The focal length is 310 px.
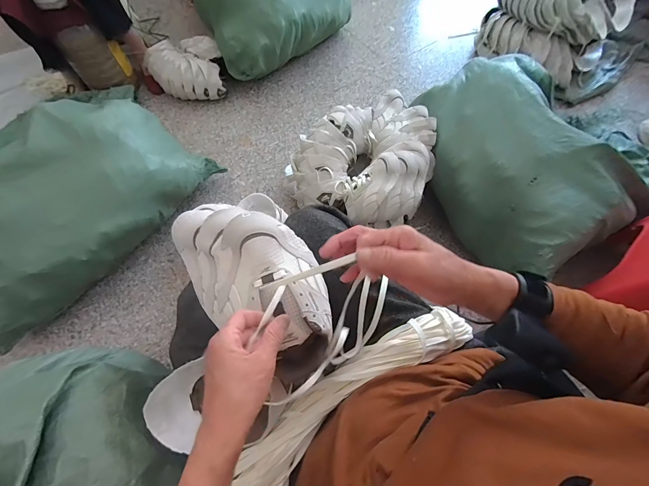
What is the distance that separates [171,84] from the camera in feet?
3.97

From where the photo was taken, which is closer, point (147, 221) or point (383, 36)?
point (147, 221)

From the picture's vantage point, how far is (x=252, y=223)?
39.2 centimetres

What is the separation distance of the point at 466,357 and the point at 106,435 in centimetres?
52.6

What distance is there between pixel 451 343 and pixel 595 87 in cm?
140.7

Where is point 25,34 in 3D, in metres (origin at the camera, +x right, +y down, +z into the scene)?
(-0.974, -0.682, 1.015)

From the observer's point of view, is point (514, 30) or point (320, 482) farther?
point (514, 30)

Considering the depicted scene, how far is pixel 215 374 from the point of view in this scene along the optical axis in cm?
29.0

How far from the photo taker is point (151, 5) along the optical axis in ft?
5.06

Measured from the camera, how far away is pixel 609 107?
1.21 m

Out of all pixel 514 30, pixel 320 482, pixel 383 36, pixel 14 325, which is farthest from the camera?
pixel 383 36

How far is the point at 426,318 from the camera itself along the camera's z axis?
1.450 ft

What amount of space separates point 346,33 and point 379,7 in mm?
247

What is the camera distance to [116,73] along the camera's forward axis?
1.23 metres

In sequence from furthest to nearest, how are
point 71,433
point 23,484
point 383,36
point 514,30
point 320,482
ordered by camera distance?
point 383,36 > point 514,30 > point 71,433 > point 23,484 > point 320,482

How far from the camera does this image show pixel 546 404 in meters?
0.25

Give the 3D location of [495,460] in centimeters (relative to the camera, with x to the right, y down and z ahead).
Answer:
(13.3, 17.0, 24.3)

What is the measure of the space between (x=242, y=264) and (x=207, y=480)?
22.2 centimetres

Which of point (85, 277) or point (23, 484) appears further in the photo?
point (85, 277)

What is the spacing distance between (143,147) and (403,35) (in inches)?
47.90

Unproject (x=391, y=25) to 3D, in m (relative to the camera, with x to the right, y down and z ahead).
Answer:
(0.310, -1.003, 1.436)

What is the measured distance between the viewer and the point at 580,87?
4.023 feet

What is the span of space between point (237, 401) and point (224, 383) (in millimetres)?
22
